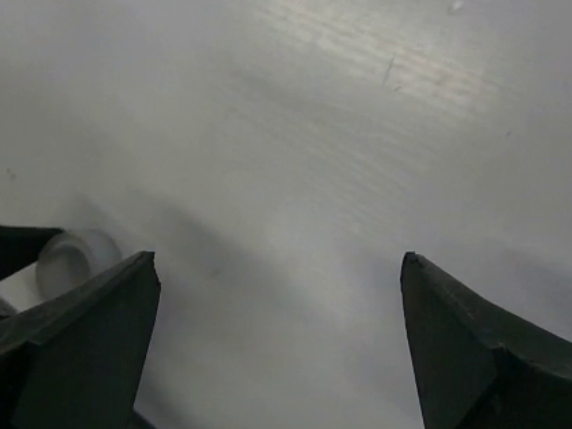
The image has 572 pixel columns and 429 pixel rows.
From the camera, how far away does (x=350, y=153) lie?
24.9 centimetres

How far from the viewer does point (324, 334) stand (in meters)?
0.267

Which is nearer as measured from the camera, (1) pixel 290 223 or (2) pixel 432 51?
(2) pixel 432 51

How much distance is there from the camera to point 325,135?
0.832 ft

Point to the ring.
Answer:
(75, 257)

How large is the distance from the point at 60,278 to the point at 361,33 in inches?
8.65

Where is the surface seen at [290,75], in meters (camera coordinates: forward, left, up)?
(0.258, -0.002, 0.067)

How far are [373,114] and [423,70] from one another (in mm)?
29

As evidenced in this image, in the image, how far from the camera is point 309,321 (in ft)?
0.884

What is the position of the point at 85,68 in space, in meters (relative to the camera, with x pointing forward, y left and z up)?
(0.313, 0.117, 0.085)

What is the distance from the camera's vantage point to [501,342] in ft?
0.279

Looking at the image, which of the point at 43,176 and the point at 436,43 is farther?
the point at 43,176

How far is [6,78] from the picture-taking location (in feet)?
1.123

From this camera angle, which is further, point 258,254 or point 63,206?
point 63,206

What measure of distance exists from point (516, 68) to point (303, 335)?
15.8 centimetres

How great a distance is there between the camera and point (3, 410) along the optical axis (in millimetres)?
75

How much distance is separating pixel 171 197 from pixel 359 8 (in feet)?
0.460

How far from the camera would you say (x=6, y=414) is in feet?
0.247
